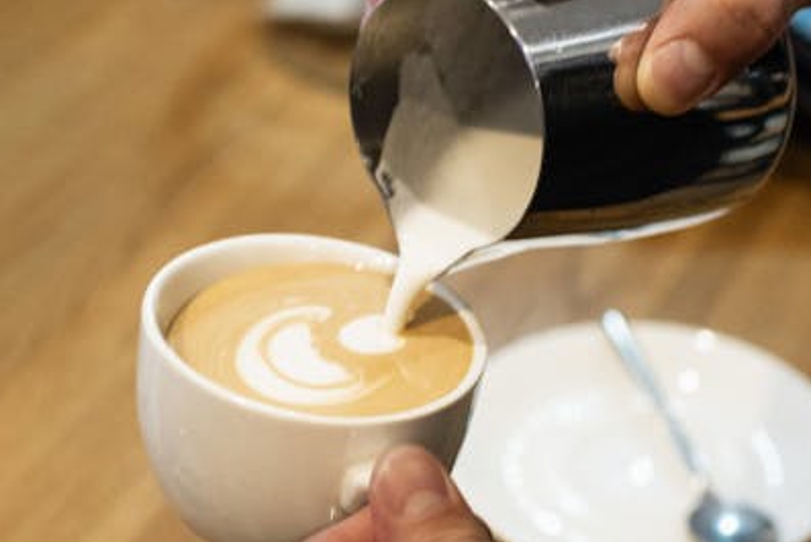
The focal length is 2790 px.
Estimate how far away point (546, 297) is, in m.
1.022
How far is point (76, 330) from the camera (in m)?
0.987
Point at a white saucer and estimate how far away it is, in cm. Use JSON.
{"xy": [626, 457], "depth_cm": 92.0}
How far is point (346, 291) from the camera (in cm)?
78.9
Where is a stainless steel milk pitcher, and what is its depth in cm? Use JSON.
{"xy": [546, 64], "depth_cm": 72.8}
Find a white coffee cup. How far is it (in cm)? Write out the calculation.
Position in the image: (264, 442)
Opposite edges: (137, 360), (448, 463)
Apparent span = sqrt((448 - 137)^2 + (463 - 360)^2) = 328 px
Actual span ≈ 8.5 cm
Depth = focal length * actual span / apparent span = 2790 * 8.5 / 328 = 72.3 cm
